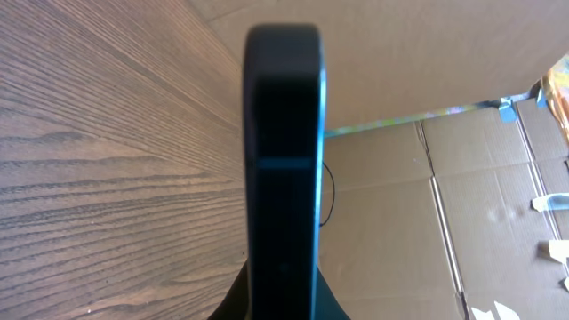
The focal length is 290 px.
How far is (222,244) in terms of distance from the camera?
38.3 cm

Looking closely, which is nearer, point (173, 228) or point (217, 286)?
point (173, 228)

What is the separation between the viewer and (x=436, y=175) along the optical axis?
3.263ft

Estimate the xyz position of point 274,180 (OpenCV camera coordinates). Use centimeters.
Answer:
(-0.2, 0.4, 5.2)

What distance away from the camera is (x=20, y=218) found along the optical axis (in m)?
0.164

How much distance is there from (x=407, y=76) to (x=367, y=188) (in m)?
0.448

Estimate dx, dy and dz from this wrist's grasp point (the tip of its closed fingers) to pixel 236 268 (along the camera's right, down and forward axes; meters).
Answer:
(-0.068, 0.119, 0.314)

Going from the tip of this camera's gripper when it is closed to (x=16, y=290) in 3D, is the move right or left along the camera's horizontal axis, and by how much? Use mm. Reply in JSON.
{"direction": "left", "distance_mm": 145}

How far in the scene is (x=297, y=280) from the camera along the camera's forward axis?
0.059 meters

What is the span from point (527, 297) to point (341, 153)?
2.363 feet

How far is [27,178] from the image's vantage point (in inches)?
6.71

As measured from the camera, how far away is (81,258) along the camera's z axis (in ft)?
0.635

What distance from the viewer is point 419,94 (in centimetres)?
85.7

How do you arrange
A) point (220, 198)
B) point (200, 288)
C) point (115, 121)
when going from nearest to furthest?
point (115, 121) < point (200, 288) < point (220, 198)

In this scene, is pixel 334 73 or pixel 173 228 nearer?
pixel 173 228

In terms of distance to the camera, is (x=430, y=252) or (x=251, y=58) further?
(x=430, y=252)

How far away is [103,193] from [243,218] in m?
0.261

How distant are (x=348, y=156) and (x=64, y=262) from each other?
991 millimetres

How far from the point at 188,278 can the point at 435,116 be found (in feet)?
3.311

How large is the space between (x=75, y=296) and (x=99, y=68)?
0.173m

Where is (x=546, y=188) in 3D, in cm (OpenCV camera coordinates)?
(82.2, 8.9, 90.0)

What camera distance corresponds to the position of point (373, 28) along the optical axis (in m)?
0.541

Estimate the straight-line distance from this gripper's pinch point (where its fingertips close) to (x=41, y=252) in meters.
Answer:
0.164

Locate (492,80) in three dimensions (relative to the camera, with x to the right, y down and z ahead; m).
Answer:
(0.595, -0.230, 0.819)

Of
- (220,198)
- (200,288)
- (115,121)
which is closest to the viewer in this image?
(115,121)

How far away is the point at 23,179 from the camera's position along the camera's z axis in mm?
169

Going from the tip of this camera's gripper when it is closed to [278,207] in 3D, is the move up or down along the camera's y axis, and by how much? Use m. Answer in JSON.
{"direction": "up", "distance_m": 0.025}
